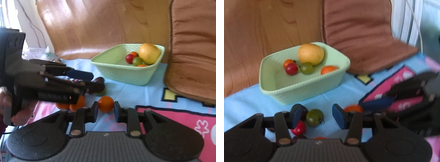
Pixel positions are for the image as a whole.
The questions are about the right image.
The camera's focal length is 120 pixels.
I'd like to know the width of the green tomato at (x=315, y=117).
Around 2.7 cm
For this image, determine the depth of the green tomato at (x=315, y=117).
Around 16.0 cm
